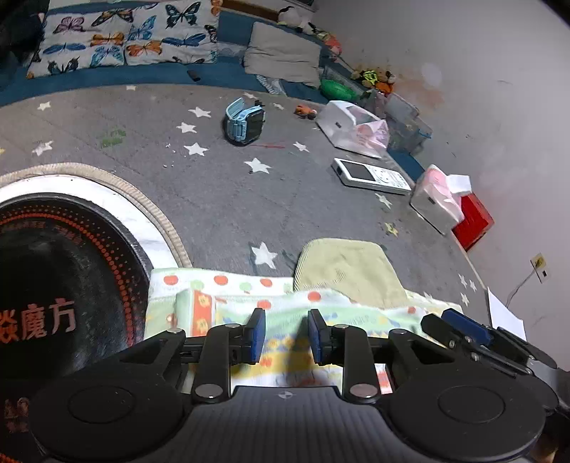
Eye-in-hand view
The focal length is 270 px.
> Which one is more distant from the lens: the pale green cloth at x=345, y=270 or the blue watch at x=246, y=120?
The blue watch
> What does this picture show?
It shows a black gripper over a patterned cloth on a grey, star-printed surface, with small household items scattered further back.
> What's the distance to the point at x=356, y=128 from the camera position?
38.3 centimeters
> What's the distance to the white remote at x=370, y=174 from the camera position?
36.8 centimeters
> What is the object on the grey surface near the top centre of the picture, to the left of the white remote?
It is a blue watch with a dark face.
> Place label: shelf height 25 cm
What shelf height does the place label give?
The label gives a shelf height of 25 cm.
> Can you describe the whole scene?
A grey surface printed with white stars holds a watch, a remote and some soft packs, and a black round item with red markings sits at the left. A colourful patterned cloth lies in front, with a black gripper reaching over it. More fabric and small items are at the back, next to a plain light wall.
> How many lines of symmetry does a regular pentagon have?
A regular pentagon has five lines of symmetry.
